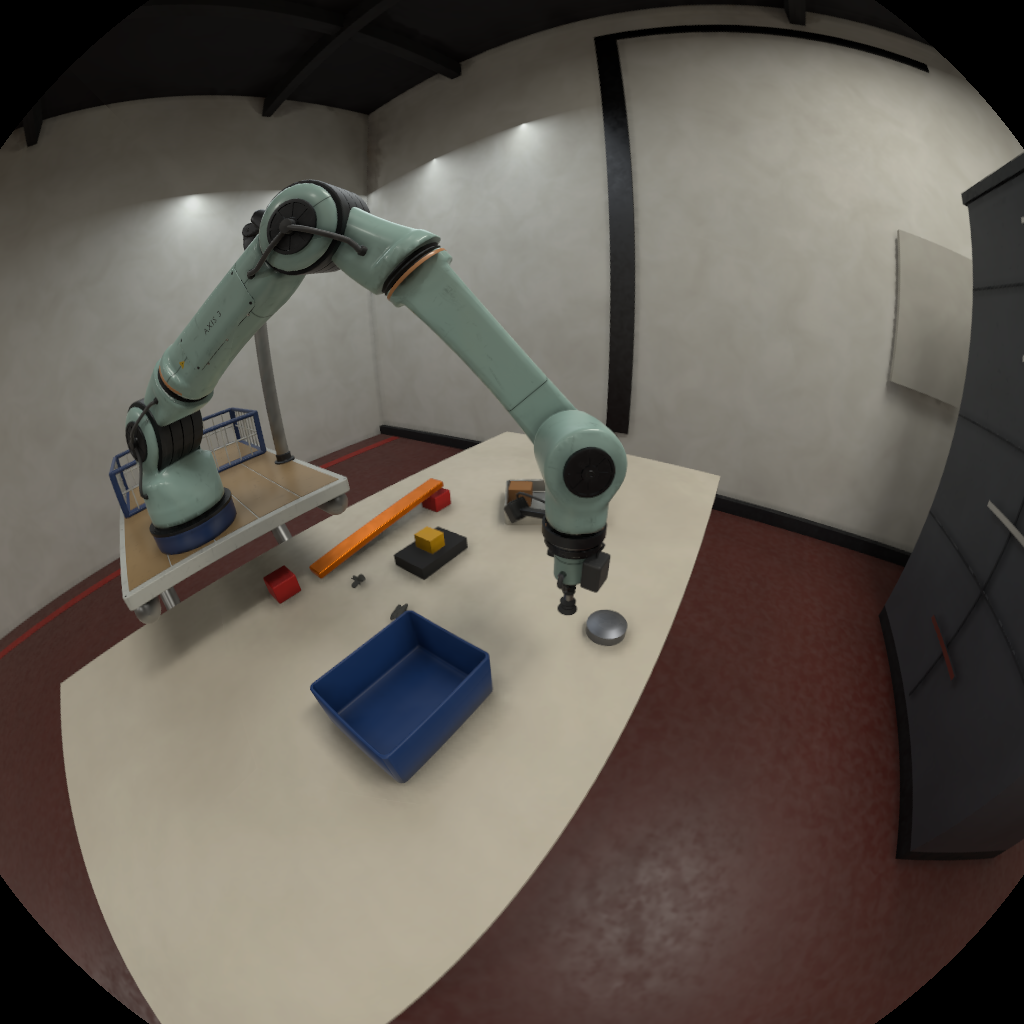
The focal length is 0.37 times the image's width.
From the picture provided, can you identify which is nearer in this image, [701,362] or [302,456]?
[701,362]

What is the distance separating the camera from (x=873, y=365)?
1463mm

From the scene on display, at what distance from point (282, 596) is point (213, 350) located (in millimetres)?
515

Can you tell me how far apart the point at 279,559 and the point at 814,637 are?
2.17 m

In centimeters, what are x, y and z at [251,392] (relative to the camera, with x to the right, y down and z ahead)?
(-245.7, -112.7, 285.9)

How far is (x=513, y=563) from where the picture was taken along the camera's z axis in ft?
2.60

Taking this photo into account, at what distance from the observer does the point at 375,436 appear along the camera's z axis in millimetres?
4265

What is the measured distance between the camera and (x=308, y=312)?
307.2 centimetres

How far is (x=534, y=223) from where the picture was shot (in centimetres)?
233.7

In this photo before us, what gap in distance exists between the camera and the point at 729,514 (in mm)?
2420

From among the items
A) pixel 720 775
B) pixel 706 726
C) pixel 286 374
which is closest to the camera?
pixel 720 775

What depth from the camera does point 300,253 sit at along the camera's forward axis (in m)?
0.26

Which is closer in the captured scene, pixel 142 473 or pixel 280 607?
pixel 142 473

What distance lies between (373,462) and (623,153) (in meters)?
3.42

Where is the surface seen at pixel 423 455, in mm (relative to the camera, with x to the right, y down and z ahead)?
(-860, -549, 3581)

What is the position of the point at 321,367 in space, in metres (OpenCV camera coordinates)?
(-1.997, -1.515, 3.423)

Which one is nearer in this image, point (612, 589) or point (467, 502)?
point (612, 589)

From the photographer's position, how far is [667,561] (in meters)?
0.77

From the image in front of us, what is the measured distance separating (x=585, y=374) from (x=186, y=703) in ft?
9.54

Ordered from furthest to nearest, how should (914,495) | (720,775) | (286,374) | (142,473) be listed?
(286,374) > (914,495) > (720,775) > (142,473)

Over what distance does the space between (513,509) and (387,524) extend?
0.52 meters

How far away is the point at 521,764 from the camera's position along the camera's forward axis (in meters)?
0.41

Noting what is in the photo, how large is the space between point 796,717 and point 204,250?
4956mm
